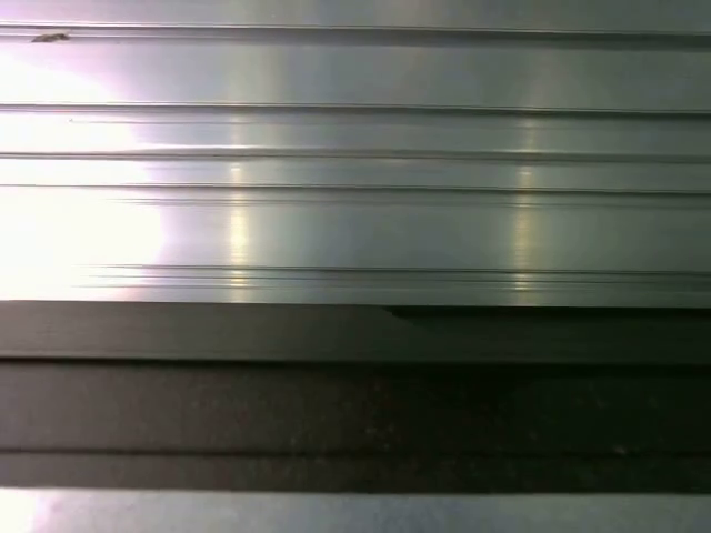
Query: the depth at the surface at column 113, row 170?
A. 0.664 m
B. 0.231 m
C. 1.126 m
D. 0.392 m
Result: B.
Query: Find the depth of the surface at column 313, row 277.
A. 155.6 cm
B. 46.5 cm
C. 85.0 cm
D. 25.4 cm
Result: D.
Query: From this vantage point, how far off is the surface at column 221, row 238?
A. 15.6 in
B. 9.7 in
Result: B.
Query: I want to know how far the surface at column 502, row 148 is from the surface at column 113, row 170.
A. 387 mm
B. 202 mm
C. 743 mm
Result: B.
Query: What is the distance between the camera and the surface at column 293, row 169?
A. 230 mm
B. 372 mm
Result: A.
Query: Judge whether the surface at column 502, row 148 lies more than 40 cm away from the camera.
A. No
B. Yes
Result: A.
